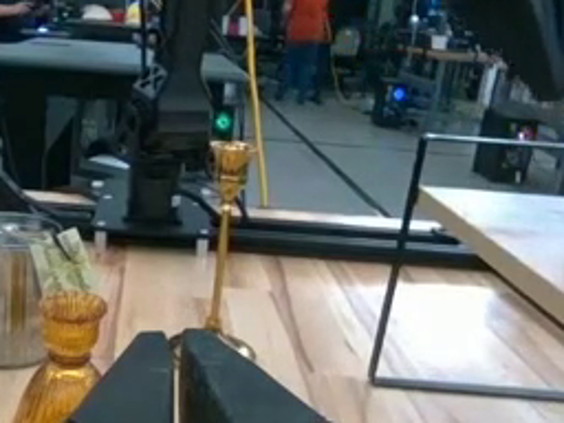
Question: Estimate the distance from the camera to the surface at (14, 287). Use m.
Answer: Roughly 0.45 meters.

Question: Estimate the distance from the camera to the surface at (421, 320). Use m.
Answer: Roughly 0.67 meters.

Question: Estimate the distance from the camera to the surface at (402, 393). Use m.
Answer: Roughly 0.53 meters.

Question: Estimate the distance from the camera to the surface at (60, 133). Use m.
Answer: Roughly 1.25 meters.

Question: Estimate the distance from the camera to the surface at (503, 208). Use m.
Answer: Roughly 0.46 meters.

Question: Estimate the distance from the camera to the surface at (177, 311). Use m.
Answer: Roughly 0.61 meters.

Question: how far away is the surface at (228, 199) from the camera in this shot
Use m.
Answer: Roughly 0.50 meters from the viewpoint.

